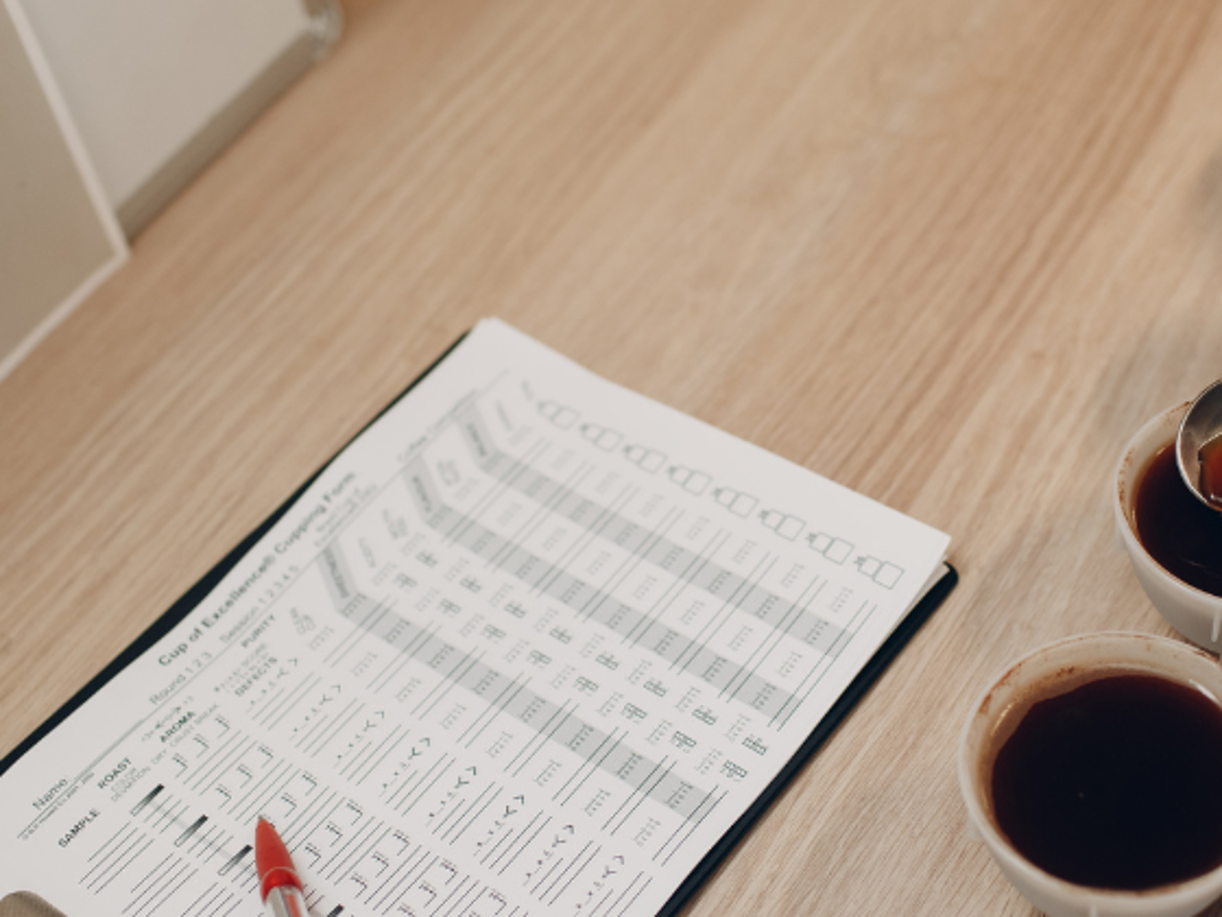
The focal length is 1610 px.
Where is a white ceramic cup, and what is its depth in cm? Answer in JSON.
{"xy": [1063, 677], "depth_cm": 44.6}
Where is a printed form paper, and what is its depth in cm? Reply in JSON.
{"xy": [454, 697], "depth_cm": 50.0}
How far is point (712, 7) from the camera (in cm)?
69.5
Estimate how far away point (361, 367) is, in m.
0.59
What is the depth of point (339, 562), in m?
0.54
